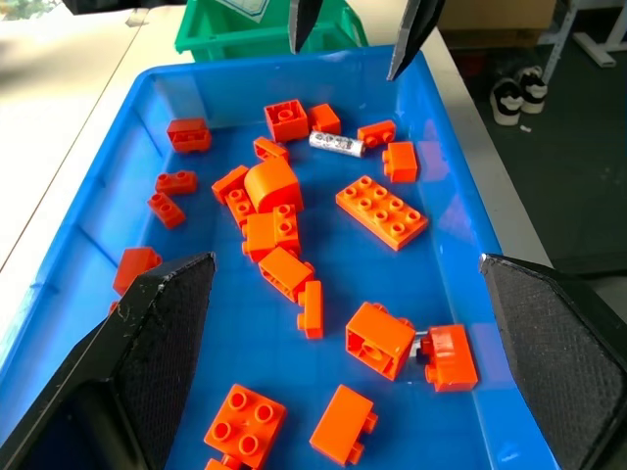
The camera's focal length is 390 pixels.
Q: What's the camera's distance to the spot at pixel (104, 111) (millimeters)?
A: 396mm or so.
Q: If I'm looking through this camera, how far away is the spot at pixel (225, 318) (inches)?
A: Depth: 9.1in.
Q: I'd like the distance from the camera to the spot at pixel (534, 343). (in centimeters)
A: The camera is 7.6cm from the spot at pixel (534, 343).
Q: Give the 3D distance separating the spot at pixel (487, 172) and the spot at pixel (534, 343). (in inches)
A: It's about 9.8in.
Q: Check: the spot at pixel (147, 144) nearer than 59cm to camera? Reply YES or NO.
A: YES
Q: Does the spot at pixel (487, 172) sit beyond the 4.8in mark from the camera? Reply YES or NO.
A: YES
